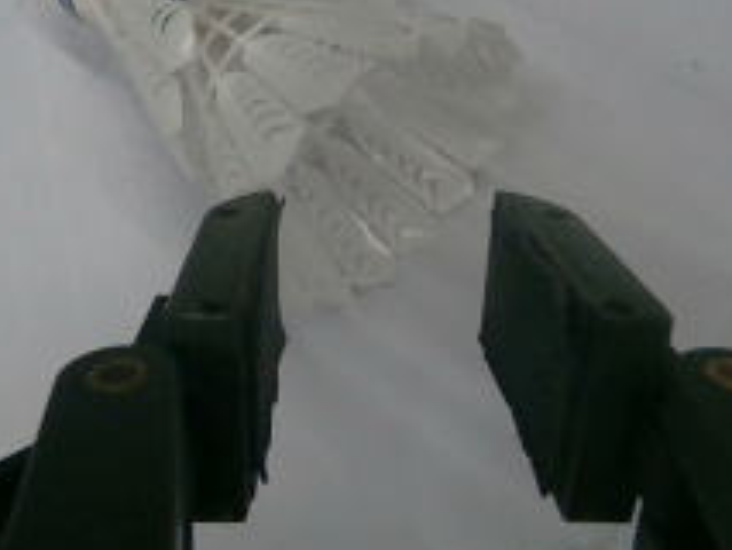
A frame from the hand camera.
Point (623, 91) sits 164 millimetres from the camera.
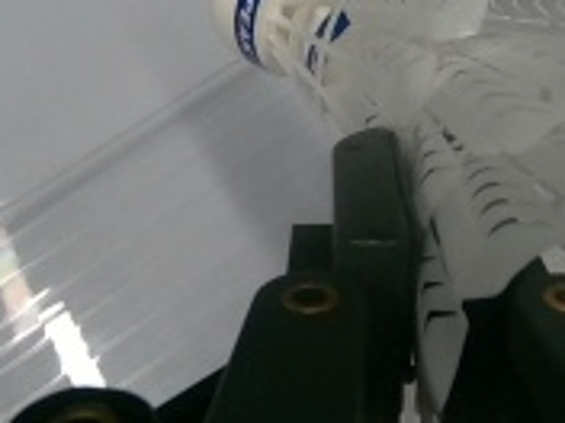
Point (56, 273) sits 189 millimetres from the camera.
